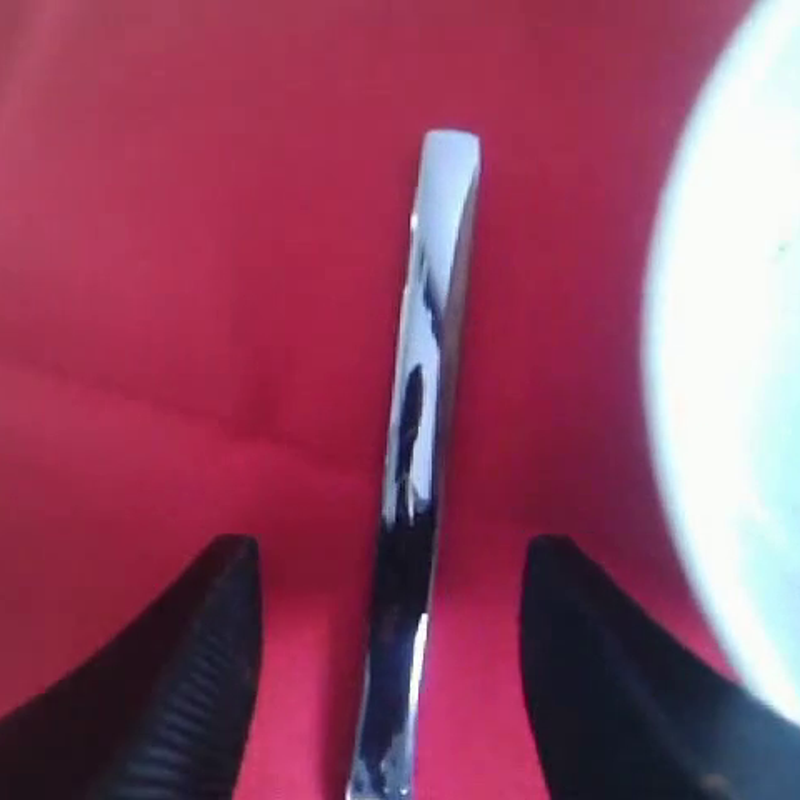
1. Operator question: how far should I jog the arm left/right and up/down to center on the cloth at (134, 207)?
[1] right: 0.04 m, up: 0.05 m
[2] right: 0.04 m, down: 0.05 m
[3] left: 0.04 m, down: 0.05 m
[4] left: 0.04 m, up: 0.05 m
4
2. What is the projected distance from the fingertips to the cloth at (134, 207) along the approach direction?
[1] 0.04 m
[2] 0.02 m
1
